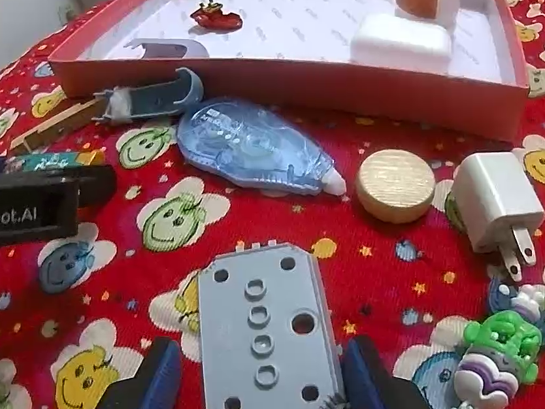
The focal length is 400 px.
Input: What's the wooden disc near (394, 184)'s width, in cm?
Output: 3.0 cm
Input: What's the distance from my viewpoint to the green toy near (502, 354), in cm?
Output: 9.8 cm
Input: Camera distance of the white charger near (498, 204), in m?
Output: 0.118 m
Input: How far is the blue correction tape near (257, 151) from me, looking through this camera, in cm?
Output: 16.6 cm
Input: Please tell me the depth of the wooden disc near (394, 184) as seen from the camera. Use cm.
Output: 14.6 cm
